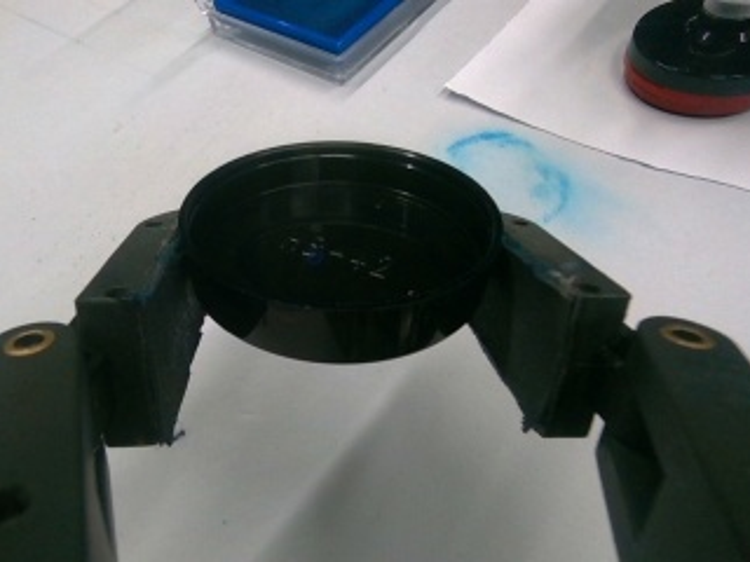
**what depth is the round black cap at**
9.5 centimetres

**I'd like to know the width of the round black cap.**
4.8 centimetres

